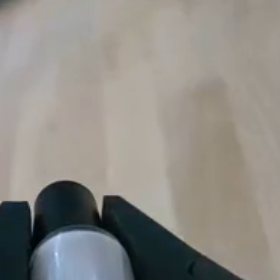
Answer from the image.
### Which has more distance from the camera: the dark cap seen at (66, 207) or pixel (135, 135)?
pixel (135, 135)

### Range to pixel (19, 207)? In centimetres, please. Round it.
9

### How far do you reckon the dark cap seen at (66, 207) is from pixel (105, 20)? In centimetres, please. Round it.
39

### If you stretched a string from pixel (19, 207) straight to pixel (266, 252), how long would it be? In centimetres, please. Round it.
20

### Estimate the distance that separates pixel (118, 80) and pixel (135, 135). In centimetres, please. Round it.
7

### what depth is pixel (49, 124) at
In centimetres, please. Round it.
41

